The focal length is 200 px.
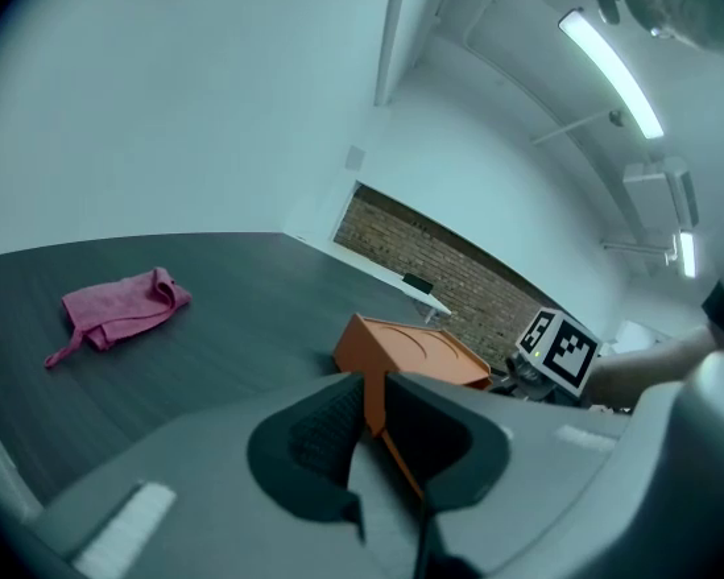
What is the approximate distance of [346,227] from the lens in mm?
1918

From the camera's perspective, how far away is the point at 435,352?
0.990ft

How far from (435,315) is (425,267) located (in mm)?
586

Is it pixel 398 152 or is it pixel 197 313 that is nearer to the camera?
pixel 197 313

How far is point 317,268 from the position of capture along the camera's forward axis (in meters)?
0.722

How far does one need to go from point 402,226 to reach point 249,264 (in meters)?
1.712

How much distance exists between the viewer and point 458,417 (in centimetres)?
5.6

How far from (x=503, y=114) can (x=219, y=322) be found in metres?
2.889

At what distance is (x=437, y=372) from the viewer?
0.245 meters

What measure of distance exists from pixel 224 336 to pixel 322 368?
0.135 m

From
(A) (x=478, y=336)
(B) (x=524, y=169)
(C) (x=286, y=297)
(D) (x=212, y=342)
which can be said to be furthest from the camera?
(A) (x=478, y=336)

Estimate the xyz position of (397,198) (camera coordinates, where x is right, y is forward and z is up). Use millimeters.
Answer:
(330, 1739, 854)

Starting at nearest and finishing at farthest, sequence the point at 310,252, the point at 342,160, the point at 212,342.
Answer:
1. the point at 212,342
2. the point at 310,252
3. the point at 342,160

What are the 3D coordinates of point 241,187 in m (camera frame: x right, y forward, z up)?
(-0.396, 0.554, 0.327)

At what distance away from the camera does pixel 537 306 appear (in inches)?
85.31

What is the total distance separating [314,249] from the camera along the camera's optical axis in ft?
3.379

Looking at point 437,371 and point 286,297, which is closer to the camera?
point 437,371

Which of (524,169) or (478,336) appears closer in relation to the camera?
(524,169)

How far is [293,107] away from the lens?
524 millimetres

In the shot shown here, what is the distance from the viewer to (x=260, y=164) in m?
0.573

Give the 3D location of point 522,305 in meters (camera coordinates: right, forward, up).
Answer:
(2.081, 2.157, -0.233)

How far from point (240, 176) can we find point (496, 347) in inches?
120.20

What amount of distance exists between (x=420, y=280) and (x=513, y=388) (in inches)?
53.75
